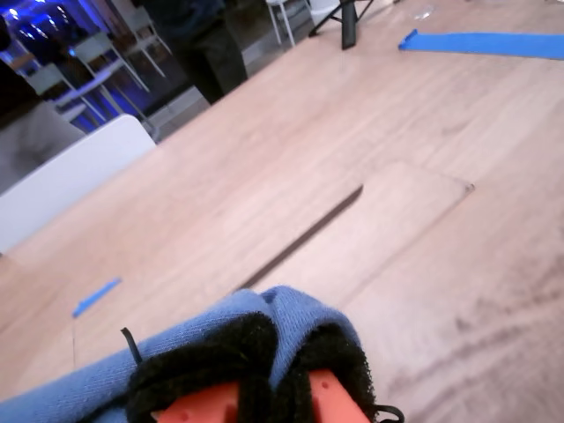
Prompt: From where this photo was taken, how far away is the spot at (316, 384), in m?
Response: 0.078

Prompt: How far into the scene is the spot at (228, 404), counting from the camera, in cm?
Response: 7.2

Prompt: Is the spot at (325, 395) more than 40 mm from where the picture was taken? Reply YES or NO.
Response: YES.

